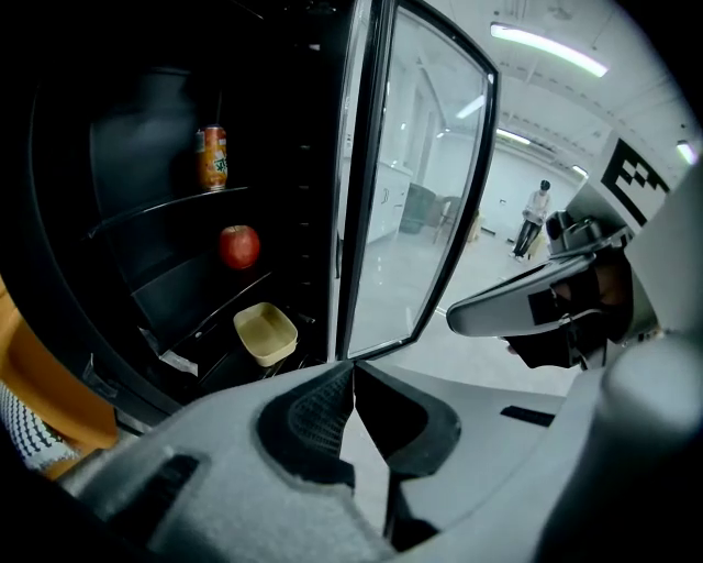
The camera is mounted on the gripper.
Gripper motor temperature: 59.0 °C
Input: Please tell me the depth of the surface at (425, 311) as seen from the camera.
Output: 60.2cm
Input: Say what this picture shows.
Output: It shows a wide-angle view from a robot gripper facing an open black cabinet with a few items inside, with a bright room to the right.
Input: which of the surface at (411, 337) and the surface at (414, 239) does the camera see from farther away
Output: The surface at (411, 337)
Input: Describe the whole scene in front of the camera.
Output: A gripper is in front of an open, dark cabinet that looks like a small fridge with a glass door. Inside are an orange can, a red apple and a pale yellow container at different heights. To the right is a bright white room with ceiling lights, another robot arm and a person standing in the background.
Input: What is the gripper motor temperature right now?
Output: The gripper motor temperature is 59.0 °C.
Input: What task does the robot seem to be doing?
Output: It seems to be reaching into an open fridge-like cabinet to take something out or put something in.
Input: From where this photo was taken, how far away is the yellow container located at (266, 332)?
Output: 37.3cm
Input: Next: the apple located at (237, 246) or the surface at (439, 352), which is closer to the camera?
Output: The apple located at (237, 246)
